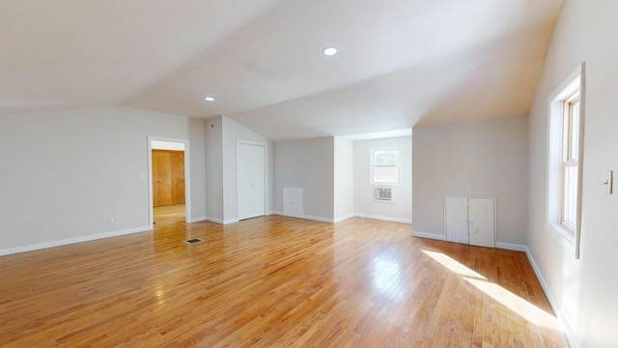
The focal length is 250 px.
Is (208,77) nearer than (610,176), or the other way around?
(610,176)

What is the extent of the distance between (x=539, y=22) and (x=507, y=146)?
2.25m

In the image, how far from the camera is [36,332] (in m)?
2.00

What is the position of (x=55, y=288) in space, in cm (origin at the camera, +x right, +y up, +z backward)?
(-280, -126, -274)

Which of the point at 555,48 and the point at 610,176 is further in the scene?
the point at 555,48

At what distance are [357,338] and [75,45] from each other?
324 cm

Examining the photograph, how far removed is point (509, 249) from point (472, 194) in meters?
0.98

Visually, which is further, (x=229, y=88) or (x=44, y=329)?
(x=229, y=88)

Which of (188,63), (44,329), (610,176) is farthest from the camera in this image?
(188,63)

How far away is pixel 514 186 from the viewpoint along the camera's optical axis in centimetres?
392

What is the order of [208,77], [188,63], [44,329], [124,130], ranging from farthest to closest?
1. [124,130]
2. [208,77]
3. [188,63]
4. [44,329]

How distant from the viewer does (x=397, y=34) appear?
90.9 inches

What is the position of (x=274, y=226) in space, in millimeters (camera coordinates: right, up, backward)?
(-787, -1208, -5695)

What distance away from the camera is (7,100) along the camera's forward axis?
10.0 feet

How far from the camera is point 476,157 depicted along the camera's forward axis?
4.21 meters

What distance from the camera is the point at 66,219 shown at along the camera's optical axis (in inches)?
170

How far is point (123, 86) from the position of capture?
3.39 m

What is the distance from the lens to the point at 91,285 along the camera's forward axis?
2814mm

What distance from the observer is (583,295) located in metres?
1.65

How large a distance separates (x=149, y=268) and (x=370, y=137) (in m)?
5.30

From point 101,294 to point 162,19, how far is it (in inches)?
109

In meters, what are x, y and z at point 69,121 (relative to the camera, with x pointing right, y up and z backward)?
(-4.18, 0.92, -4.32)

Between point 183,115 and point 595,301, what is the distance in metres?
6.62
